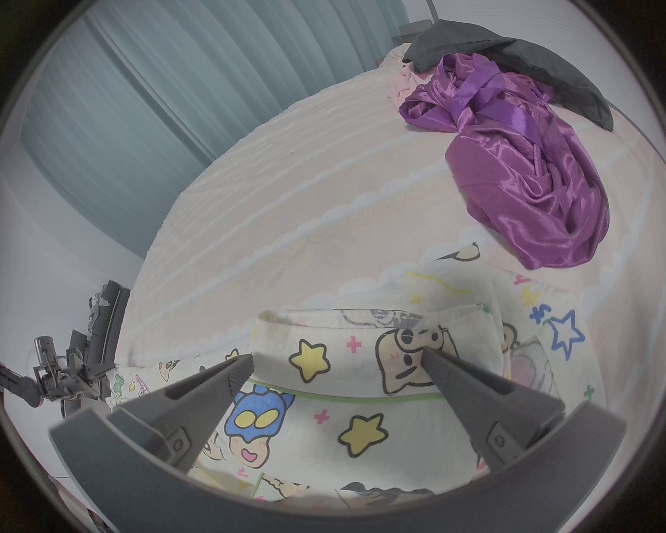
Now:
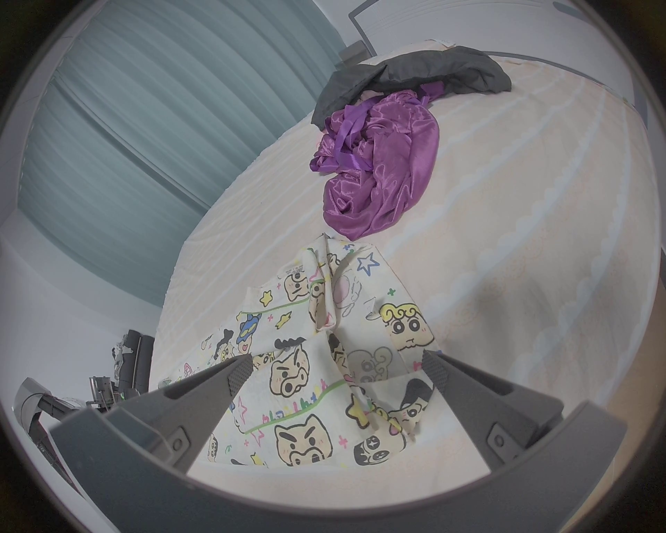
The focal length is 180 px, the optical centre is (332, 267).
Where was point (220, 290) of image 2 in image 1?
[205, 276]
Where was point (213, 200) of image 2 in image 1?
[222, 151]
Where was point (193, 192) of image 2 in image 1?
[201, 139]
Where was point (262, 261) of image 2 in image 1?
[295, 248]
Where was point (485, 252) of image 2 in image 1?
out of view
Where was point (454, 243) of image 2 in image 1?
out of view
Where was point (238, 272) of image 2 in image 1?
[241, 254]
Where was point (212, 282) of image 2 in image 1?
[197, 257]
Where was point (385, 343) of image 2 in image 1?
out of view
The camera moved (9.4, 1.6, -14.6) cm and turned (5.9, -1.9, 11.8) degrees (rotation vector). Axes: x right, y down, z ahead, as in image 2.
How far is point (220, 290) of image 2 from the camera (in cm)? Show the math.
Match in image 1: (205, 276)
Lens distortion: too large to triangulate
Depth by eye: about 36.1 cm
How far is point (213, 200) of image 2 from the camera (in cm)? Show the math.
Match in image 1: (222, 151)
Lens distortion: too large to triangulate
Depth by eye: about 129.7 cm
